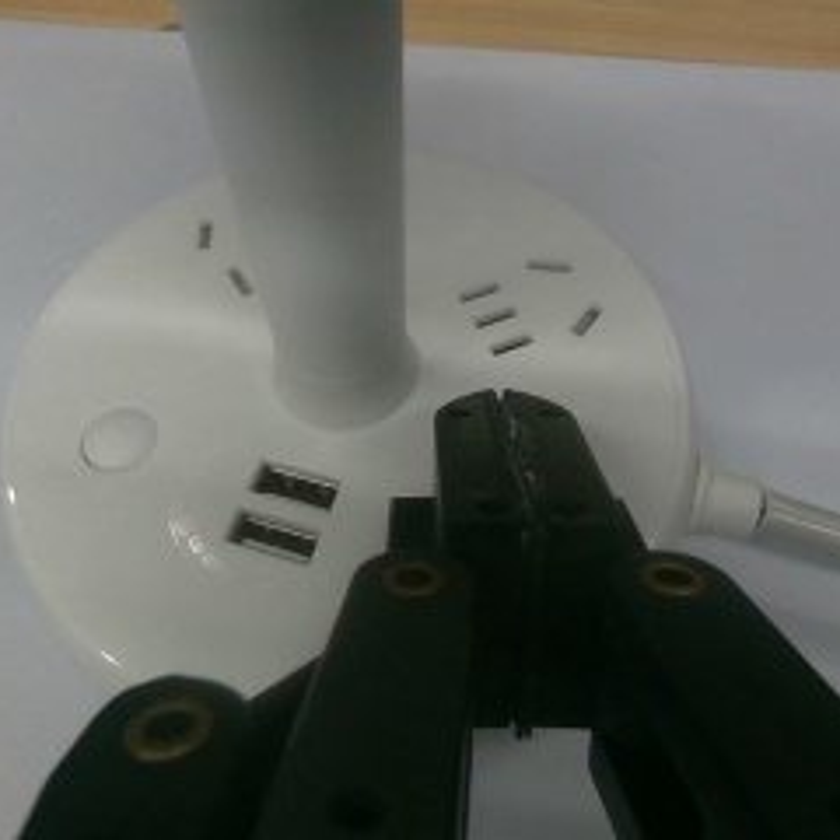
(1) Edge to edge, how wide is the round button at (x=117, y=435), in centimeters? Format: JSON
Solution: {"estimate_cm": 1.2}
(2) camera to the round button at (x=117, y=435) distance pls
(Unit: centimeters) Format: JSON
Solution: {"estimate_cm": 12.4}
